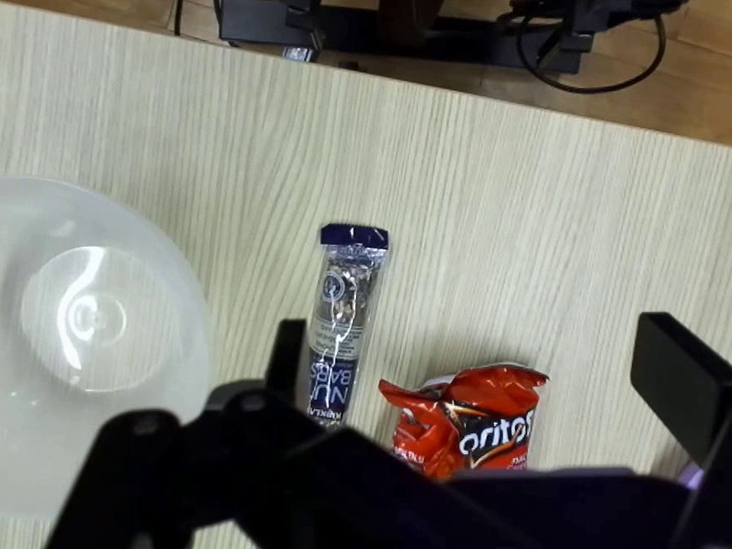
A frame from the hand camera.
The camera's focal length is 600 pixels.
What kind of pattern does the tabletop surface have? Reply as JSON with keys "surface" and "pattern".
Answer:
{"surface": "tabletop", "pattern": "light wood grain with fine streaks"}
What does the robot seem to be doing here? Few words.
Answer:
Probably picking up a packaged snack
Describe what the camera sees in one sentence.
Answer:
A black gripper is over a pale wood-grain table with a translucent bowl on the left, a nut bar in a clear and navy wrapper, and a red Doritos bag.
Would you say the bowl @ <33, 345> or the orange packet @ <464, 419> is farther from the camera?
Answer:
The bowl
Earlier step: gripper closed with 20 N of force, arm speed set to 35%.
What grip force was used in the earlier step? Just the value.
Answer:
20 N
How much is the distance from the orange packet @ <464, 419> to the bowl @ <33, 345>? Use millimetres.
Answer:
Approximately 305 millimeters
